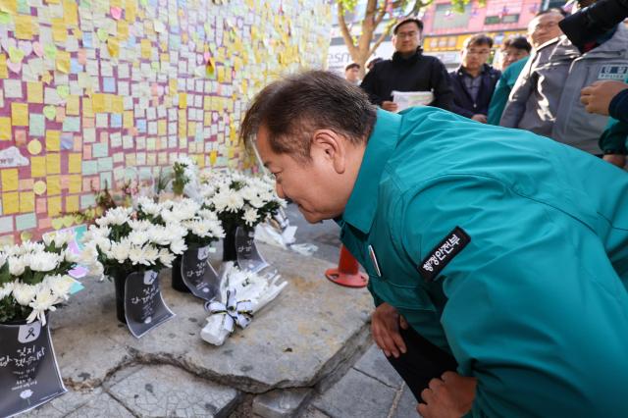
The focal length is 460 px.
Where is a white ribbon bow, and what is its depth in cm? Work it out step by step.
Pixel: (233, 311)
Edges: (205, 303), (252, 318)
Apparent size = √((252 - 205)² + (318 - 303)²) = 49 px
Real size ≈ 18.5 cm
Distance = focal length · real size / apparent size = 460 · 18.5 / 49 = 173.7 cm
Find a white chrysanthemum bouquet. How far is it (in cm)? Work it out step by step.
Pixel: (130, 243)
Edges: (85, 245), (184, 241)
Apparent size = √((184 - 85)² + (245 - 241)²) = 99 px
Real size ≈ 34.9 cm
Distance = focal length · real size / apparent size = 460 · 34.9 / 99 = 162.2 cm
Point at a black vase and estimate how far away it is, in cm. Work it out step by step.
Pixel: (120, 295)
Edges: (120, 273), (123, 323)
Apparent size = √((123 - 120)² + (323 - 273)²) = 50 px
Real size ≈ 18.1 cm
Distance = focal length · real size / apparent size = 460 · 18.1 / 50 = 166.5 cm
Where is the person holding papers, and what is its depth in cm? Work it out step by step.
Pixel: (408, 71)
Edges: (400, 109), (417, 19)
Apparent size = √((417 - 400)² + (109 - 19)²) = 92 px
Real size ≈ 53.7 cm
Distance = focal length · real size / apparent size = 460 · 53.7 / 92 = 268.5 cm
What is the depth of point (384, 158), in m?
1.061
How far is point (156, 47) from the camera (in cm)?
267.7
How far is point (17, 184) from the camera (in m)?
2.151
